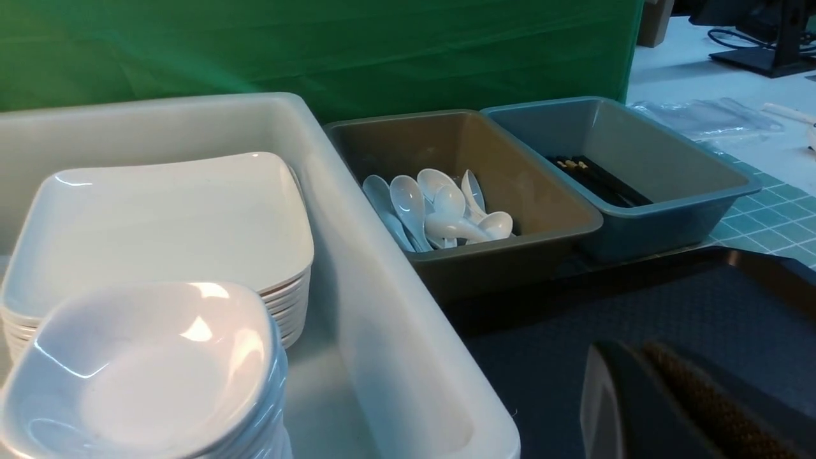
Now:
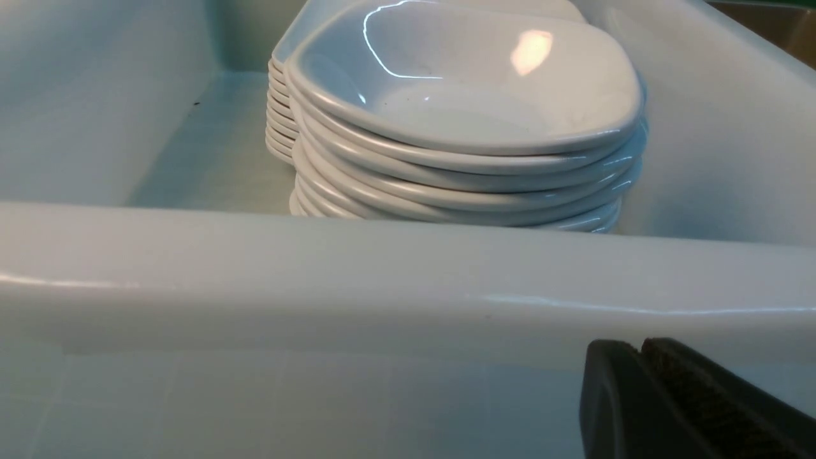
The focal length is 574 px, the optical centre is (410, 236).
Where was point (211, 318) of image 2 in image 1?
out of view
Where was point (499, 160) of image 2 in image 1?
out of view
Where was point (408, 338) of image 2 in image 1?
out of view
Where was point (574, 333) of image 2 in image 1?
out of view
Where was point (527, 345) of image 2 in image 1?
out of view
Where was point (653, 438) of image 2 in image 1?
on the gripper
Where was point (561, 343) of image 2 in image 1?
out of view
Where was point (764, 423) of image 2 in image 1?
on the gripper
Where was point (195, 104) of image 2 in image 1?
out of view
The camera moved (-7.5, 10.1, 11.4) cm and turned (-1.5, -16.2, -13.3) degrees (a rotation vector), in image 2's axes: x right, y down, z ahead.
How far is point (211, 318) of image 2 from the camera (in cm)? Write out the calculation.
Same point in image 1: out of view, so can't triangulate
Estimated depth: about 12.7 cm
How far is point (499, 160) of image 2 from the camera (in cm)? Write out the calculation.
Same point in image 1: out of view, so can't triangulate
Estimated depth: about 16.8 cm
